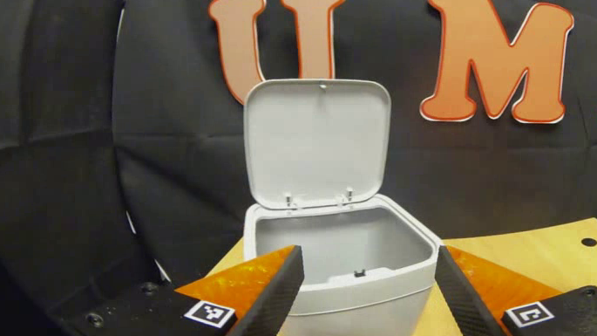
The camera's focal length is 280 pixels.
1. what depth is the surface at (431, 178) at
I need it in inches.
23.9in.
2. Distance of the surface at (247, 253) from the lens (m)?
The depth is 0.308m.
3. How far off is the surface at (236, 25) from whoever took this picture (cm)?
Depth: 54.3cm.
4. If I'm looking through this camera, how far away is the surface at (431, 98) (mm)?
Somewhere near 507mm.
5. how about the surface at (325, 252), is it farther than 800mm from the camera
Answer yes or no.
no
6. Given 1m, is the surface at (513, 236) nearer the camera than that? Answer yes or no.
yes
